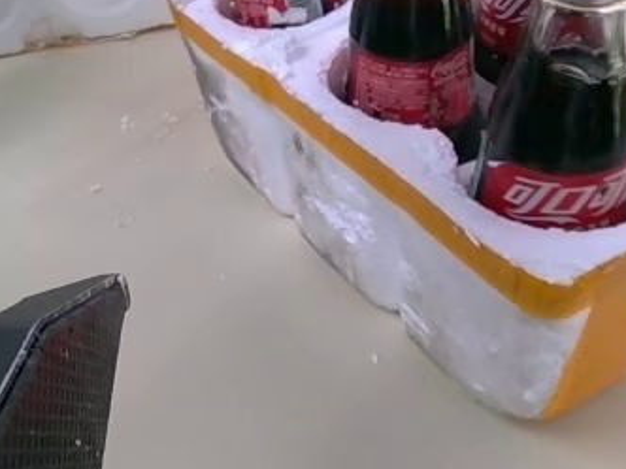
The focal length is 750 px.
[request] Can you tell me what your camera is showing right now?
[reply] Dark cola bottles with red labels sit in a white foam holder edged with yellow-orange tape on a pale surface, with a dark gripper finger at the lower left.
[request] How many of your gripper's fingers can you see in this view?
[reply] I can see one gripper finger.
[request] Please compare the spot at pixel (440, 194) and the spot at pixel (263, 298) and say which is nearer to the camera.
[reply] The spot at pixel (440, 194)
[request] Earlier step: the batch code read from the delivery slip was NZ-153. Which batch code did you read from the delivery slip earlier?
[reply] NZ-153
